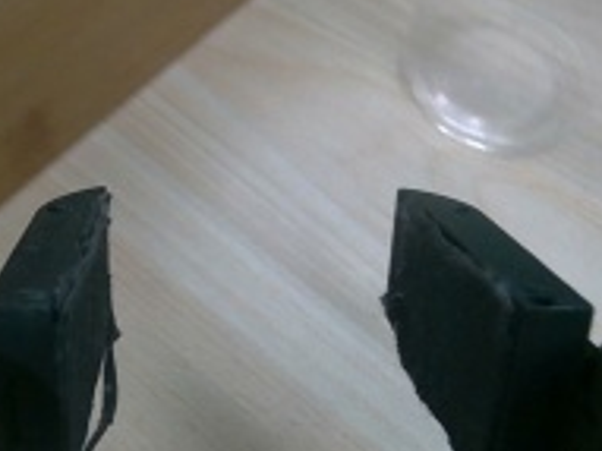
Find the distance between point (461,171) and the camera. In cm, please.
approx. 17.9 centimetres
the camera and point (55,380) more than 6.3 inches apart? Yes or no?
no
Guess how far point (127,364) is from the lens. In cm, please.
approx. 14.3 centimetres
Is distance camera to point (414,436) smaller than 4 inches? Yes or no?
no
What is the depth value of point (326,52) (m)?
approx. 0.191 metres
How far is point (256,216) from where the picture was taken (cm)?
approx. 16.4 centimetres
